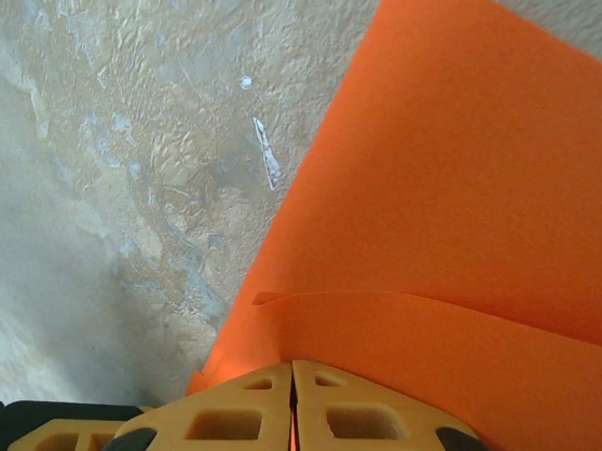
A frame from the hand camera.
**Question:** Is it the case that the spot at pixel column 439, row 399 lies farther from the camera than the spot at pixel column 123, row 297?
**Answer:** Nope

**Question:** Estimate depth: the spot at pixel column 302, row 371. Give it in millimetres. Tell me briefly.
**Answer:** About 82 mm from the camera.

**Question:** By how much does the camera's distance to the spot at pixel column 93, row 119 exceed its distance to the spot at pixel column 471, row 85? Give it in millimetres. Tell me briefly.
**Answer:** About 43 mm.

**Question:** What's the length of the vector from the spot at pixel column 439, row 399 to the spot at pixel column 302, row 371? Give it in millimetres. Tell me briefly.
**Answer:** Estimated: 26 mm.

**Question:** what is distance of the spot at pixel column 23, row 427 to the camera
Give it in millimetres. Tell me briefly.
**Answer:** About 117 mm from the camera.

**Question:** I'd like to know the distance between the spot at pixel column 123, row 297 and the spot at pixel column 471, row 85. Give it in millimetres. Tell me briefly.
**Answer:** 106 mm or so.

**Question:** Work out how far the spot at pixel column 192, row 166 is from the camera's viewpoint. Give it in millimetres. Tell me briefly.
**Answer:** About 83 mm from the camera.

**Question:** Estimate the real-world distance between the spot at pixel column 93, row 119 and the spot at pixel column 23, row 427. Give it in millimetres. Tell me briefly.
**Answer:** 89 mm or so.

